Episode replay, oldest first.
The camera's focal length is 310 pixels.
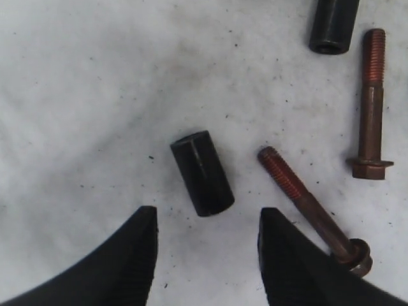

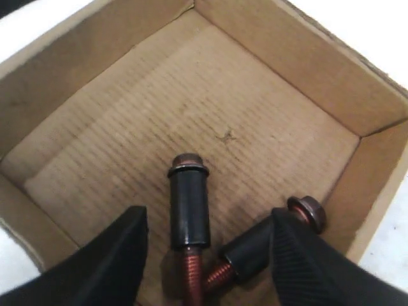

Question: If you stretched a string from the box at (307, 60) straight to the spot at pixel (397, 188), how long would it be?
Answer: 8.1cm.

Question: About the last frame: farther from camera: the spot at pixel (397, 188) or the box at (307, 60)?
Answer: The box at (307, 60).

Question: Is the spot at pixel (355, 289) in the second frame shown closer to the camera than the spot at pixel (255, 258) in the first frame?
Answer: Yes.

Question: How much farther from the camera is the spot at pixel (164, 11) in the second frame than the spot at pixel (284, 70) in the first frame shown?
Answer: 3.7cm.

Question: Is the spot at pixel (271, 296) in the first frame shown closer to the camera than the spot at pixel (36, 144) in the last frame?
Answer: Yes.

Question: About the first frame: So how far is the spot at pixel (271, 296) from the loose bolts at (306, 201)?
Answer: 5.4cm.

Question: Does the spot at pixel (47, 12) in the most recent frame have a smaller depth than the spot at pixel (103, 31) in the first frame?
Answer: No.

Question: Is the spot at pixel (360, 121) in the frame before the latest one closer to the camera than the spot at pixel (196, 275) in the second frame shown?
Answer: No.

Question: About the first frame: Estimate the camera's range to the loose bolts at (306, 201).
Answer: 14.5cm.

